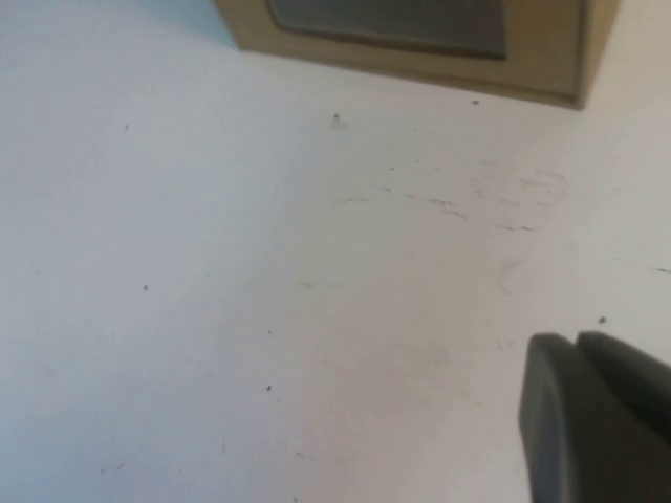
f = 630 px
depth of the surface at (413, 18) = 422 mm
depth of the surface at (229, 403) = 399 mm
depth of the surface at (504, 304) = 381 mm
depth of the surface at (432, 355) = 378 mm
